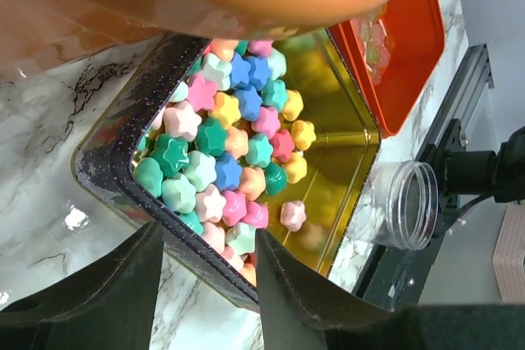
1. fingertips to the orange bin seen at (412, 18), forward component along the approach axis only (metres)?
0.312 m
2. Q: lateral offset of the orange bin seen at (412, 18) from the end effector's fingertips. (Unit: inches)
8.1 in to the right
